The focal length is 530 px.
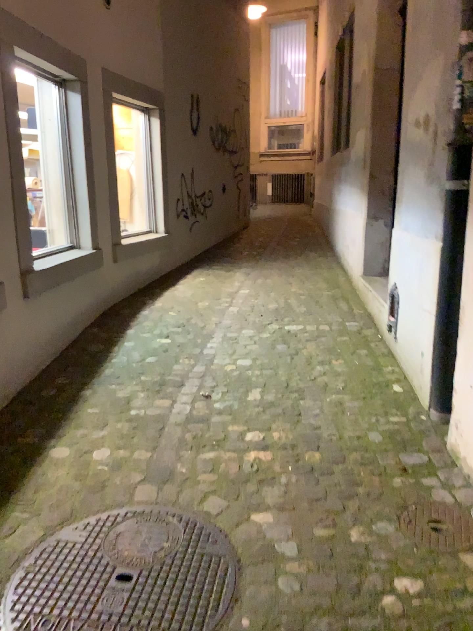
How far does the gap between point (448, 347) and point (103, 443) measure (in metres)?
1.60

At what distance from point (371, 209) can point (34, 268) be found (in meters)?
2.75

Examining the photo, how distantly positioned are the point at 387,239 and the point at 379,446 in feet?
7.40

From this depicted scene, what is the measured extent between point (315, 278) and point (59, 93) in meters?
2.66

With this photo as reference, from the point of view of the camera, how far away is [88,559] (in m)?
1.69

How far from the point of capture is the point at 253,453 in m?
2.24

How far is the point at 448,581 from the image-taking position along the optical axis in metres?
1.57

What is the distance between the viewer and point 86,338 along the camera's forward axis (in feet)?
11.8

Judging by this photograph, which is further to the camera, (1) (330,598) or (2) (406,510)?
(2) (406,510)

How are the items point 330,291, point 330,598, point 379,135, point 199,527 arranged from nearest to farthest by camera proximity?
point 330,598
point 199,527
point 379,135
point 330,291

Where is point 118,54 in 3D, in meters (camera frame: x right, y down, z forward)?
(-0.91, -1.97, 4.06)

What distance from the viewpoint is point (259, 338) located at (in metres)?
3.55

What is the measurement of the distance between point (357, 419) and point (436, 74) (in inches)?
64.6

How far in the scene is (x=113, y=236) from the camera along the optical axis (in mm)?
4145

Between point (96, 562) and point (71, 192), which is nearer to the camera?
point (96, 562)

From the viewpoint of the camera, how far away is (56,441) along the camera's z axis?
2348 mm

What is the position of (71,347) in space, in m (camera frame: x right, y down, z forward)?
(-1.07, 0.25, 3.43)

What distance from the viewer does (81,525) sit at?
185 centimetres

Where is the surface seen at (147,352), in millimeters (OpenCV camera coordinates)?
(-559, 280, 3346)

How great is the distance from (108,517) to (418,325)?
178cm

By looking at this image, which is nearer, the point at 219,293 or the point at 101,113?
the point at 101,113

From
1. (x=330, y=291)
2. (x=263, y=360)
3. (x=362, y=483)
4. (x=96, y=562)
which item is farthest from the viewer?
(x=330, y=291)

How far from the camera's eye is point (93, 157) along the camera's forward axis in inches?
150
